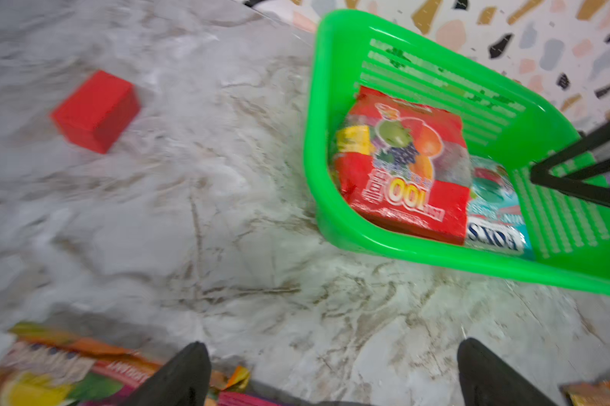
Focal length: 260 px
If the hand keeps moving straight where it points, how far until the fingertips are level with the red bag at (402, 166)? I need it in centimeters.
Looks like 17.2 centimetres.

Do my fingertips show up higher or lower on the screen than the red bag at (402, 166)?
The fingertips are lower in the photo.

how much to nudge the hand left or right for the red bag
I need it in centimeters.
Just about 6.6 centimetres right.

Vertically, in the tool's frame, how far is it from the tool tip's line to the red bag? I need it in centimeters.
Looks like 1.1 centimetres up.

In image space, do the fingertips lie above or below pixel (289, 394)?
In the photo, the fingertips are above pixel (289, 394).

